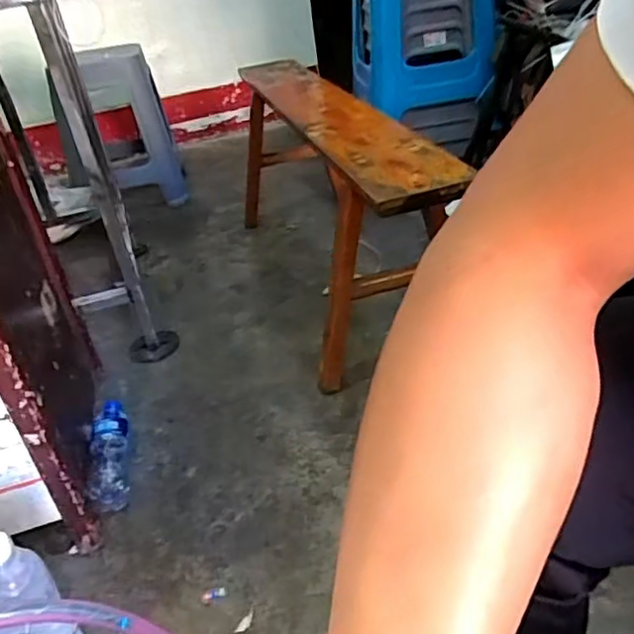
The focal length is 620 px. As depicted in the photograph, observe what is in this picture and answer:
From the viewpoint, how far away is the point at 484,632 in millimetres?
208

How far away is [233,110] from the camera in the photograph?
2519 millimetres

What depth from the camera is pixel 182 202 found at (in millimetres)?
2018

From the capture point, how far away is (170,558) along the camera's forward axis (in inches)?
34.04

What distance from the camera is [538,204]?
0.236 m

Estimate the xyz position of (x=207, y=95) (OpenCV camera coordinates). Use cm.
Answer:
(-43.2, -87.3, 246.0)

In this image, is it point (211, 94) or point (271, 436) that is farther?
point (211, 94)

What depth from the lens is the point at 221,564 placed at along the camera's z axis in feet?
2.761

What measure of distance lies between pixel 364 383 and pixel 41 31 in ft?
2.648

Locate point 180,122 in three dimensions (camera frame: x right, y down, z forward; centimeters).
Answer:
(-52.9, -75.6, 242.1)

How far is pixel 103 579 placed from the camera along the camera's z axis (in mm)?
853

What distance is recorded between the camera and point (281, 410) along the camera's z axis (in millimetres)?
1090

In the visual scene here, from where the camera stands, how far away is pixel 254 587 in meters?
0.806

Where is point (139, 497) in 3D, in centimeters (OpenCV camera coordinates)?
(-27.4, 27.8, 95.9)

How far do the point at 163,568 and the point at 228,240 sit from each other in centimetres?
104.5

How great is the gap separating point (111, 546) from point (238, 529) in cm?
18.5

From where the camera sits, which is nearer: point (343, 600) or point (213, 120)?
point (343, 600)

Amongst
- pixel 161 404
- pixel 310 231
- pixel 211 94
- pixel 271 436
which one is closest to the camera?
pixel 271 436

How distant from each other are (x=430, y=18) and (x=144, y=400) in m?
1.167

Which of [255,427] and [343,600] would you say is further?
[255,427]

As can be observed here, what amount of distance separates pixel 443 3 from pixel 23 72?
4.484 feet

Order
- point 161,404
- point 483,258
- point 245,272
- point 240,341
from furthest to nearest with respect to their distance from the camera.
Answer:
1. point 245,272
2. point 240,341
3. point 161,404
4. point 483,258

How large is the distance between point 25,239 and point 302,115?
58.9 cm
